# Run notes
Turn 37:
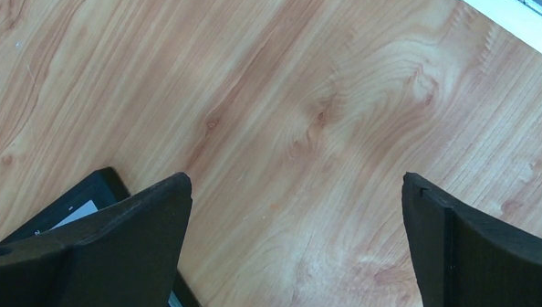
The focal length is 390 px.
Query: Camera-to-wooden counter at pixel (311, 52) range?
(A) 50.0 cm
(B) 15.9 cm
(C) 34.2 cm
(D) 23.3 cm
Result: (D) 23.3 cm
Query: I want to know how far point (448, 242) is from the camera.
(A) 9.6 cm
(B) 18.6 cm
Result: (A) 9.6 cm
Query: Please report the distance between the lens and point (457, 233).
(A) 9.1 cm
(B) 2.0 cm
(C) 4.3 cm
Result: (A) 9.1 cm
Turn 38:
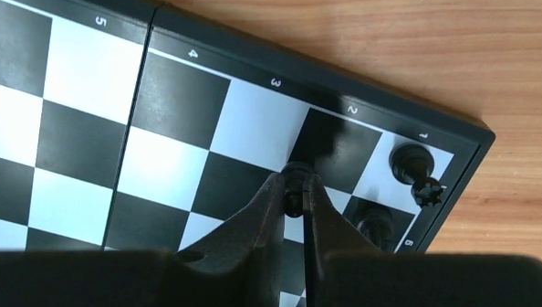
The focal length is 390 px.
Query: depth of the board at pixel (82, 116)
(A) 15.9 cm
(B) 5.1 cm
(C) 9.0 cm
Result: (A) 15.9 cm
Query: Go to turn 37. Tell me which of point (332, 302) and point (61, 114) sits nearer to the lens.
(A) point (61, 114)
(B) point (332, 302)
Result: (B) point (332, 302)
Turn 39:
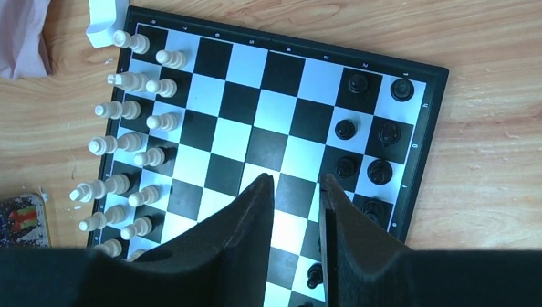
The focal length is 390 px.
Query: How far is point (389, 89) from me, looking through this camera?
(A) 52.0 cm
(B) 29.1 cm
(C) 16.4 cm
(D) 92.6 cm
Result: (B) 29.1 cm
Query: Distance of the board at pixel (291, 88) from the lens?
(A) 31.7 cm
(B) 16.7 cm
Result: (A) 31.7 cm
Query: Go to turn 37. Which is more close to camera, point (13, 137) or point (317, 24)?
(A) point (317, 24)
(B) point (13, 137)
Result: (A) point (317, 24)
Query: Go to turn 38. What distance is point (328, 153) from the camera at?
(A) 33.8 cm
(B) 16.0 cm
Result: (B) 16.0 cm
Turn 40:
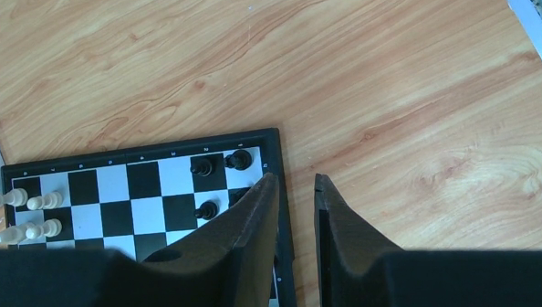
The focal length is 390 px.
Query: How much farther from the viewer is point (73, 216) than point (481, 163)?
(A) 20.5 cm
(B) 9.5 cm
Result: (B) 9.5 cm
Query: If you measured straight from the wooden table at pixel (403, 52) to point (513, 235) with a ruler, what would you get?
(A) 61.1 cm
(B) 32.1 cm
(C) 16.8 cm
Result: (C) 16.8 cm
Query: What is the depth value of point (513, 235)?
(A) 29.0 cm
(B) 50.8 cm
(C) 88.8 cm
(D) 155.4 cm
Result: (A) 29.0 cm
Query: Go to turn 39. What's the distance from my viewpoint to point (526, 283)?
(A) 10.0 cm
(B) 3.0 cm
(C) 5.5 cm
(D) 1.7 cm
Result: (B) 3.0 cm
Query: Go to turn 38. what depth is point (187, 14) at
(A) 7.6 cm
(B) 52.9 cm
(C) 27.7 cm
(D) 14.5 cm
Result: (D) 14.5 cm
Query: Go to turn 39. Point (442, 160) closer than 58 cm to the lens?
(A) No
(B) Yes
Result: (B) Yes
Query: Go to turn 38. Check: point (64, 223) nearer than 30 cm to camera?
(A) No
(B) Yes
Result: (B) Yes
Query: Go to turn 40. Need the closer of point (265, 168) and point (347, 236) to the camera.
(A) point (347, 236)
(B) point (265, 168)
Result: (A) point (347, 236)
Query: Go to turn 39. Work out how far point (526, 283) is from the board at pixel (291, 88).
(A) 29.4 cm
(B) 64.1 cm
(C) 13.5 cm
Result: (A) 29.4 cm
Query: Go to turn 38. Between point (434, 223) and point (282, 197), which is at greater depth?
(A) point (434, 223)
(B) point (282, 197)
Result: (A) point (434, 223)
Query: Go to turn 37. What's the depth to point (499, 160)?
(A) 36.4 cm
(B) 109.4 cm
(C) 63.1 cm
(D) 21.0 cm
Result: (D) 21.0 cm
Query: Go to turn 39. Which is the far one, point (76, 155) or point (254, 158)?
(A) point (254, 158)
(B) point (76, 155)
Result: (B) point (76, 155)
